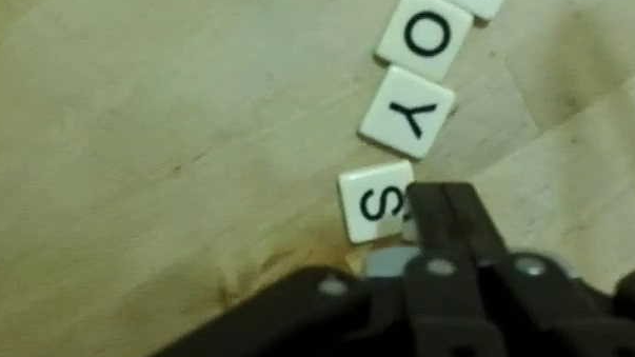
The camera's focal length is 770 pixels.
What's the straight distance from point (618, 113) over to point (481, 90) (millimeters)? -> About 39 mm apart.
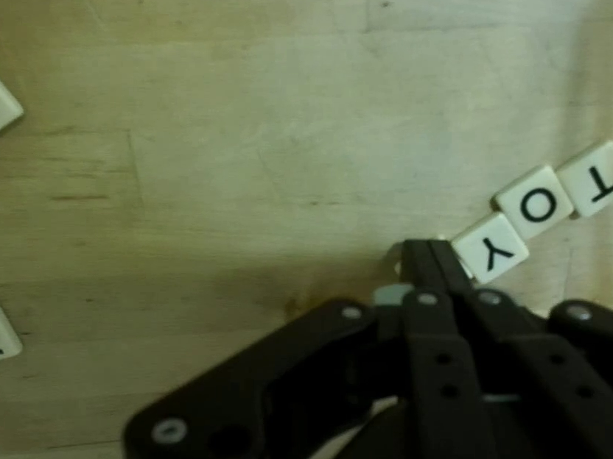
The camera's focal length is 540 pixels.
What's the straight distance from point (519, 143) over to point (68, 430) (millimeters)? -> About 183 mm apart.
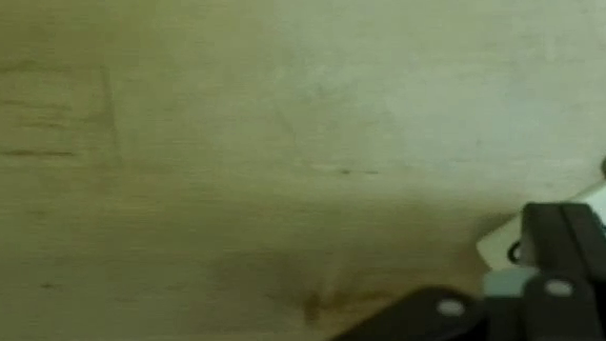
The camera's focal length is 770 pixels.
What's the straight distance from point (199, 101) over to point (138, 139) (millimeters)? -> About 17 mm apart.
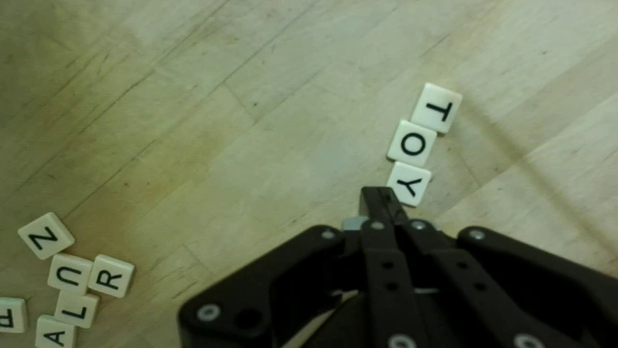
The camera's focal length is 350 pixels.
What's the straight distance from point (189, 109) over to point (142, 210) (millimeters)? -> About 56 mm apart.
